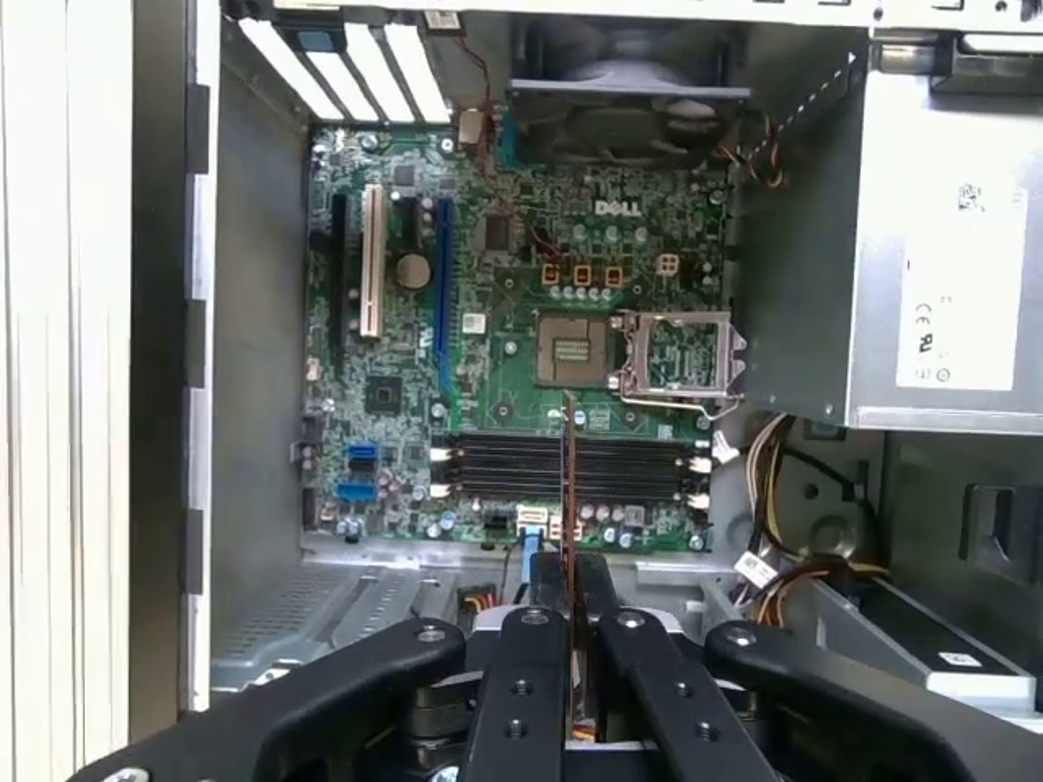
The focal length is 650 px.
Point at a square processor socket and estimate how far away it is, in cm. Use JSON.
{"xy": [571, 342], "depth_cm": 37.7}
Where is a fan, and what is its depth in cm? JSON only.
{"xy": [610, 93], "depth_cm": 23.7}
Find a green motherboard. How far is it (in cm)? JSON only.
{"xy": [515, 261], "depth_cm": 37.6}
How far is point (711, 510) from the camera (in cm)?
39.3
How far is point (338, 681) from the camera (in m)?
0.092
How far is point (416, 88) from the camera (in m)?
0.321
